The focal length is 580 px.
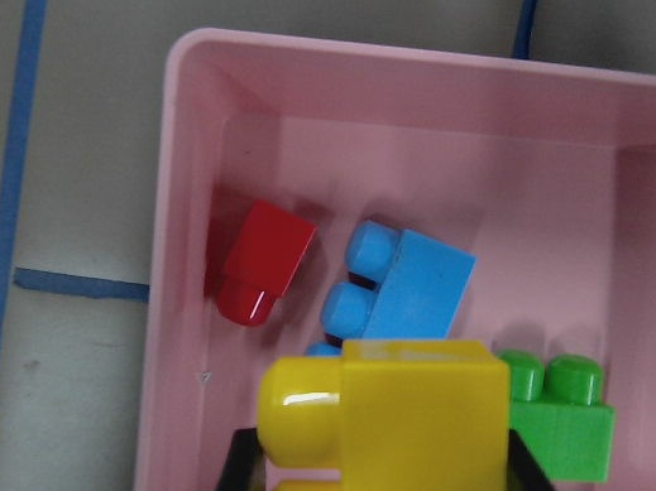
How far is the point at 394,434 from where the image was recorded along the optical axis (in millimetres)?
138

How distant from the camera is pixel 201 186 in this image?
24.8 centimetres

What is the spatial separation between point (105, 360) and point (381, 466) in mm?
188

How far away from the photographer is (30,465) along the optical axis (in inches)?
11.20

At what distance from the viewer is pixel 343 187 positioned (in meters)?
0.283

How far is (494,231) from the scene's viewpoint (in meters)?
0.291

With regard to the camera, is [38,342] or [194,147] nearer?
[194,147]

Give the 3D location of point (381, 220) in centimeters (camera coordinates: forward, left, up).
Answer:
(28.6, -2.6, 1.2)

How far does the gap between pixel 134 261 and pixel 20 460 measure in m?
0.110

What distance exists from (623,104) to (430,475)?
6.44 inches

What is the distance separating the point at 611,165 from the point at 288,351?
0.616ft

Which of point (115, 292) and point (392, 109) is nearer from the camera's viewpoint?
point (392, 109)

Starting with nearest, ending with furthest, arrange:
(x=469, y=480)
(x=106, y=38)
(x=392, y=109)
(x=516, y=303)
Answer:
1. (x=469, y=480)
2. (x=392, y=109)
3. (x=106, y=38)
4. (x=516, y=303)

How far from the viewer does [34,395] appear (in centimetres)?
28.2

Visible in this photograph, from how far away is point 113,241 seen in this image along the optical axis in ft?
0.916

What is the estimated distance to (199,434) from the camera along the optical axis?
28.3 centimetres

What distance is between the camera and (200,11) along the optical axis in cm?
27.5

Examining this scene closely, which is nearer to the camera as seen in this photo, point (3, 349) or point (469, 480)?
point (469, 480)

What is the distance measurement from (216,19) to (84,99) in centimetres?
7.2

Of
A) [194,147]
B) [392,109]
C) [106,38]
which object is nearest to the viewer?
[194,147]

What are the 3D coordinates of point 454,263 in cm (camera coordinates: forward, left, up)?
(25.7, -5.6, -0.8)

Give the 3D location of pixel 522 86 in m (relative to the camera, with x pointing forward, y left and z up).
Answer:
(0.208, -0.070, 0.057)

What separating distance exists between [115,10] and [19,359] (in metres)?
0.170
